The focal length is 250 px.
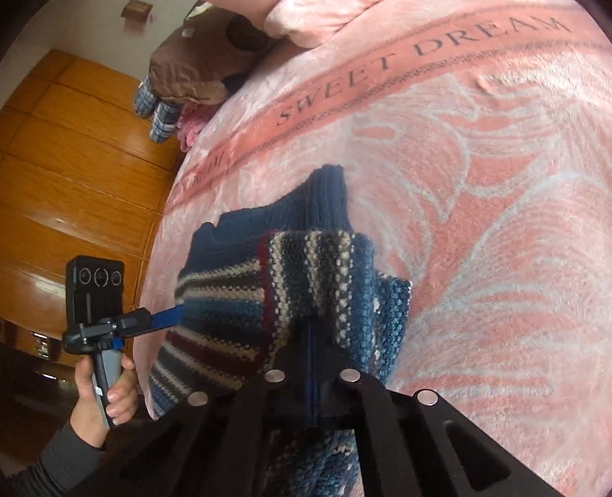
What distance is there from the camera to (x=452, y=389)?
0.299 feet

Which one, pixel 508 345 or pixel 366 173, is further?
pixel 366 173

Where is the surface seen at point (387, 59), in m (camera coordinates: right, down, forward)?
(0.090, -0.218, 0.211)

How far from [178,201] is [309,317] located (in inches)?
25.79

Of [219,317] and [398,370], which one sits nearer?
[398,370]

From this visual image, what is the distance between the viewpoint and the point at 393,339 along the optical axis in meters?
0.119

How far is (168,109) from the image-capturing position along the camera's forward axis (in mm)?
753

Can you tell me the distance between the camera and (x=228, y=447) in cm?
4.4

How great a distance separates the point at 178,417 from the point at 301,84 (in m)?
0.419

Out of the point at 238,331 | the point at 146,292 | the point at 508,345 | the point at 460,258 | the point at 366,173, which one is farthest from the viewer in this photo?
the point at 146,292

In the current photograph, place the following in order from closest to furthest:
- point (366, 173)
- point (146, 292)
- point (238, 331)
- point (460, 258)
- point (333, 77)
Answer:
point (460, 258)
point (238, 331)
point (366, 173)
point (333, 77)
point (146, 292)

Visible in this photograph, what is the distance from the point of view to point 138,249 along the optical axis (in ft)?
5.381

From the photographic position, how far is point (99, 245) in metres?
1.398

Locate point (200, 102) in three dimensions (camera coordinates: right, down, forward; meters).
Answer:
(-0.363, -0.507, 0.686)

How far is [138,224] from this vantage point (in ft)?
5.435

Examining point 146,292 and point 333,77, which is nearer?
point 333,77

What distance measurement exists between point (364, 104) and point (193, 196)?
1.488ft

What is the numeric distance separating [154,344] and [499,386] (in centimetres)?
58.7

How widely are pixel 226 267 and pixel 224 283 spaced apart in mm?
14

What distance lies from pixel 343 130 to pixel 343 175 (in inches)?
2.29

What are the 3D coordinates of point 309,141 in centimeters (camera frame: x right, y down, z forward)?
(0.3, -11.6, 25.1)

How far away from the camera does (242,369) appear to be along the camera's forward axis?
0.451 ft

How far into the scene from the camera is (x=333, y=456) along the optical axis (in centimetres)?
9.4
